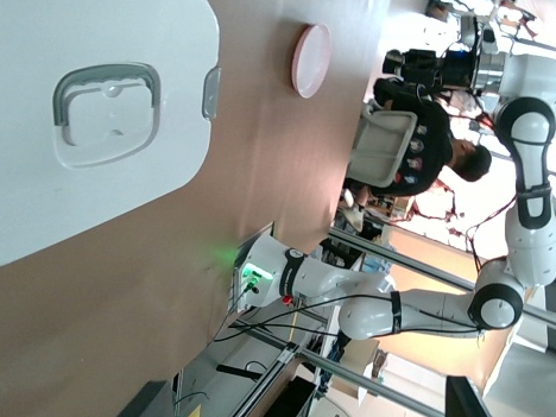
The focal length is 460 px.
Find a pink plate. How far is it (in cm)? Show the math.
Location: (310, 58)
Opposite edges: (303, 96), (319, 24)
Apparent size = √((319 − 303)² + (96 − 24)²) = 74 px
Actual size ≈ 17.5 cm
Distance from the camera = focal length × actual size ÷ apparent size = 460 × 17.5 ÷ 74 = 108.8 cm
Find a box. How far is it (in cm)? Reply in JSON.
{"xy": [70, 111], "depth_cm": 39.5}
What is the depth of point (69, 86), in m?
0.387
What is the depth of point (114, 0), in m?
0.399
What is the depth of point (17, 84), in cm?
34.6
